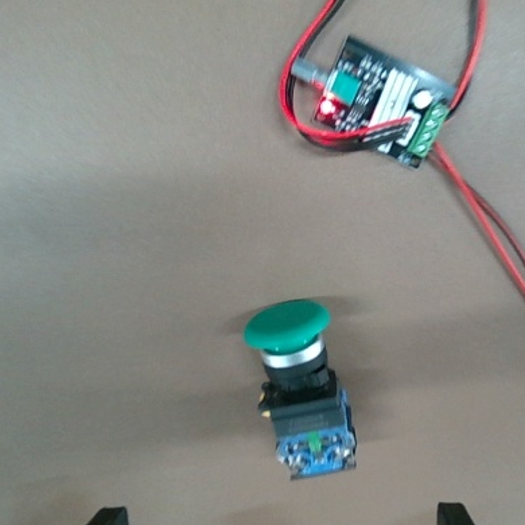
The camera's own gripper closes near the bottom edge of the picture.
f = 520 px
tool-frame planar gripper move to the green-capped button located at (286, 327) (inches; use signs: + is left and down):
0, -2
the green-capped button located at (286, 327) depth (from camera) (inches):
9
